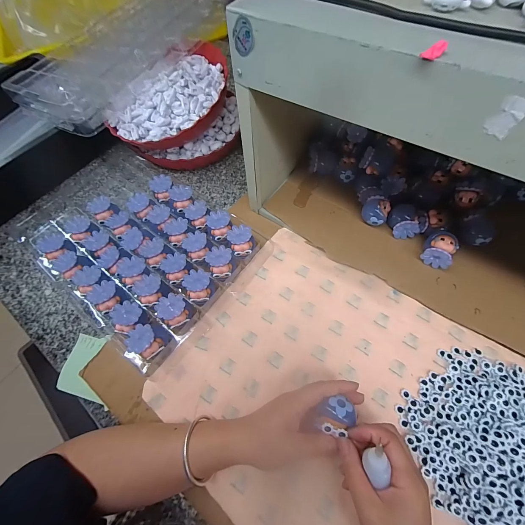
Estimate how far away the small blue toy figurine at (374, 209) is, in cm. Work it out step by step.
Edges: (376, 196), (376, 226)
Real size ≈ 5.0 cm
Size in the image = 226 - 196 = 30 px
Focal length ≈ 260 px
Depth = focal length × real size / size in the image = 260 × 5.0 / 30 = 43.3 cm
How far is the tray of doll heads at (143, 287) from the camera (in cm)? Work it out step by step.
Edges: (57, 217), (182, 343)
Real size ≈ 28.6 cm
Size in the image = √((182 - 57)² + (343 - 217)²) = 177 px
Depth = focal length × real size / size in the image = 260 × 28.6 / 177 = 42.0 cm
